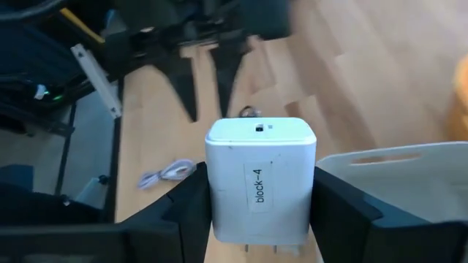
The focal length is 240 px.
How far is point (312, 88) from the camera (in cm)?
34.0
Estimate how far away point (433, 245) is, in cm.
4.2
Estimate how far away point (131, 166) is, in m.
0.422
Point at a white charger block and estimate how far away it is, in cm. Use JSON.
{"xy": [259, 148], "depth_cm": 8.1}
